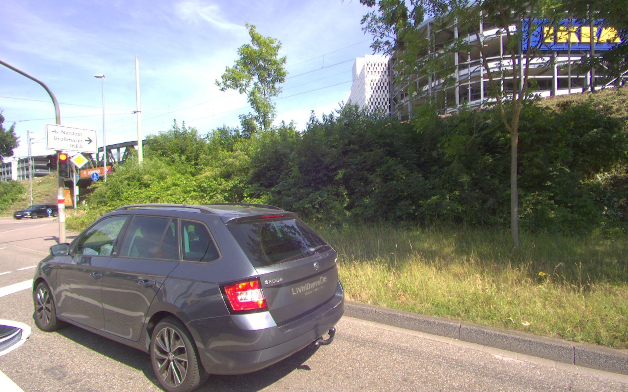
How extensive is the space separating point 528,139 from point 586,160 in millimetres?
2294

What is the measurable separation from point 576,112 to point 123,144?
45.9 meters

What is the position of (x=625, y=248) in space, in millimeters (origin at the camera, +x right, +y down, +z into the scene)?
(6699, 967, 6915)

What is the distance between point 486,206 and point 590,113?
20.1ft

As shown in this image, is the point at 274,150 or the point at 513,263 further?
the point at 274,150

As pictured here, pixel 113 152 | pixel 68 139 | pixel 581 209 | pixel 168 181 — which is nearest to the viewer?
pixel 581 209

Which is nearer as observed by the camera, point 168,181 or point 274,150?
point 274,150

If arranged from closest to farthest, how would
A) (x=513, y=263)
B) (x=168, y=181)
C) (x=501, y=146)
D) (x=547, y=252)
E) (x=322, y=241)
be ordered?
(x=322, y=241), (x=513, y=263), (x=547, y=252), (x=501, y=146), (x=168, y=181)

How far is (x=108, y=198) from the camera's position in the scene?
16685 mm

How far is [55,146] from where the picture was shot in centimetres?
1110

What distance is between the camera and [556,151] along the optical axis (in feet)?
35.3

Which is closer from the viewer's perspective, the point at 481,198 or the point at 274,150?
the point at 481,198

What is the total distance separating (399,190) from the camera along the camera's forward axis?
10.2 metres

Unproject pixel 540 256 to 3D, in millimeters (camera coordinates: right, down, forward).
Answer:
(4737, 1096, 6729)

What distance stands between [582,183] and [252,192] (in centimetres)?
1093

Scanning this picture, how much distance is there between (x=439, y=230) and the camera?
31.1 feet

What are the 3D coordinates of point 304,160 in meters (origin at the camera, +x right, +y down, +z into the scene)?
(-0.39, -1.50, 12.14)

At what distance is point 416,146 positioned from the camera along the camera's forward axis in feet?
38.9

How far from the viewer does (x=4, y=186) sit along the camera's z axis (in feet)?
152

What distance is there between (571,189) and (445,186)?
3.44m

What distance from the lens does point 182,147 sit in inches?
877

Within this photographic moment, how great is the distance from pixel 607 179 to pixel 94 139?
18079mm

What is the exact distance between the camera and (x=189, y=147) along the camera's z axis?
75.0 ft
